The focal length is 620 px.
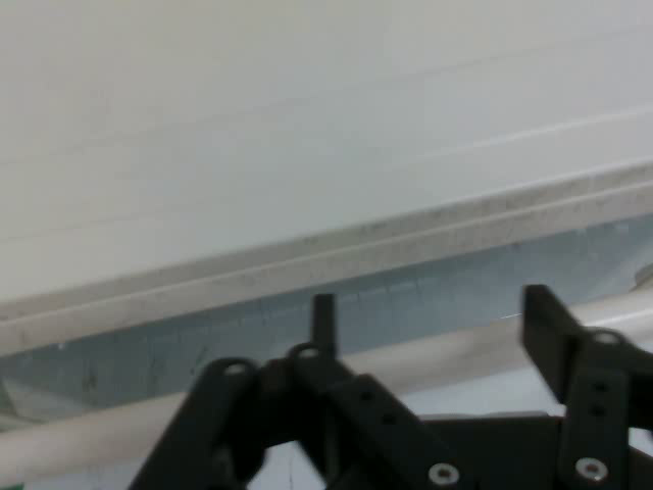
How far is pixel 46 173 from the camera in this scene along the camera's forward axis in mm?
214

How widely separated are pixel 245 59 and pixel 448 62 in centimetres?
7.2

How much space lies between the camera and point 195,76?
21.9 centimetres

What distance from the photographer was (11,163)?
0.703ft

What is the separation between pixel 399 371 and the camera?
209 millimetres

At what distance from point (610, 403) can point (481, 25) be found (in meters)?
0.154

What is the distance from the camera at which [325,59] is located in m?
0.220

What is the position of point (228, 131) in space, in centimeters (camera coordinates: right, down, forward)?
(-3.5, -4.0, 21.7)

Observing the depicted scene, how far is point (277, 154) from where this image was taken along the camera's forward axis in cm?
21.6

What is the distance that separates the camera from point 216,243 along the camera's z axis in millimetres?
209

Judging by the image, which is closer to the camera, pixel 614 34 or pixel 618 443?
pixel 618 443

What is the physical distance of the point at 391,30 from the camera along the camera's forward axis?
0.723 ft

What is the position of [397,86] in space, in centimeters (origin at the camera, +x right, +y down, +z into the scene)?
(2.5, -5.6, 22.0)

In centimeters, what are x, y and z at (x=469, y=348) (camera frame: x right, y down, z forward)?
(4.8, 3.6, 21.0)

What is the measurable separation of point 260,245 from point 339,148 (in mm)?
44

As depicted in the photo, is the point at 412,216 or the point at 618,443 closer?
the point at 618,443

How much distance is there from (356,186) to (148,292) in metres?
0.081

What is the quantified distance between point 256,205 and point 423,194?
5.8 centimetres

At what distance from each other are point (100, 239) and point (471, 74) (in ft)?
0.464

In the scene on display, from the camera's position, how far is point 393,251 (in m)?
0.225
